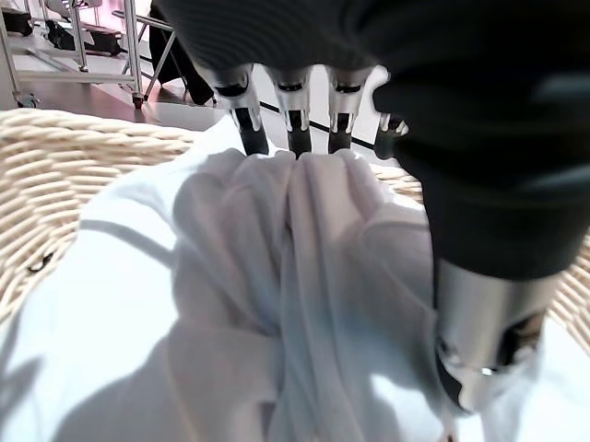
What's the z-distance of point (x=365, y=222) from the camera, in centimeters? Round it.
About 11cm
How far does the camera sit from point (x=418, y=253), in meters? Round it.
About 0.10m
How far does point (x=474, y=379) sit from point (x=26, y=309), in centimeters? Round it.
About 16cm
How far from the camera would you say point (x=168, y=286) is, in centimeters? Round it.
About 11cm
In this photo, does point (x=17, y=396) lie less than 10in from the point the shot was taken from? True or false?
True
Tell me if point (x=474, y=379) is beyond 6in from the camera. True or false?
False
